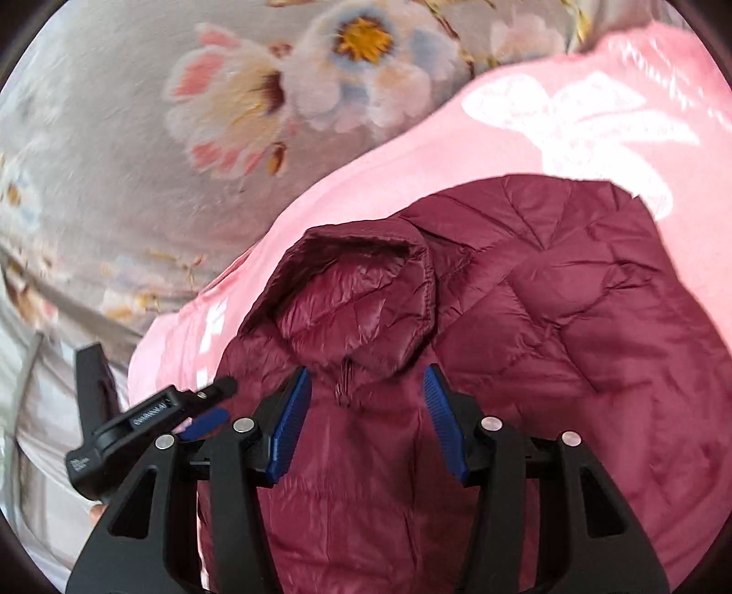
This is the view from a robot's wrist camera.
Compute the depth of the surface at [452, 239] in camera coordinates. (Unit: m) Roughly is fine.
0.19 m
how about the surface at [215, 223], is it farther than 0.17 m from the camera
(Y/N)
Y
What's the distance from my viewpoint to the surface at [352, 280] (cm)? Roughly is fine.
25 cm
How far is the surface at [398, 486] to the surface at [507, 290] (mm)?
128 mm
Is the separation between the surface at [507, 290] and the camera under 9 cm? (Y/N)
N
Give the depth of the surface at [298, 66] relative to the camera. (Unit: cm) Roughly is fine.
23 cm
